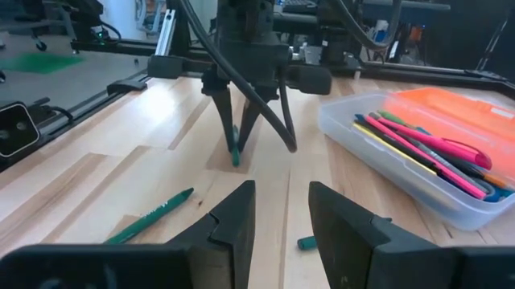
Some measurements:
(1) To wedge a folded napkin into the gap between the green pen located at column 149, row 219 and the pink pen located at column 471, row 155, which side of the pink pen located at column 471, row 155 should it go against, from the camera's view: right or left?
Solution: left
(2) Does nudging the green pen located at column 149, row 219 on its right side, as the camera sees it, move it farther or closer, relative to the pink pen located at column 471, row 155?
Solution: farther
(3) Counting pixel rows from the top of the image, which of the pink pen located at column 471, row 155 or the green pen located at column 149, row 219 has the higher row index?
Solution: the green pen
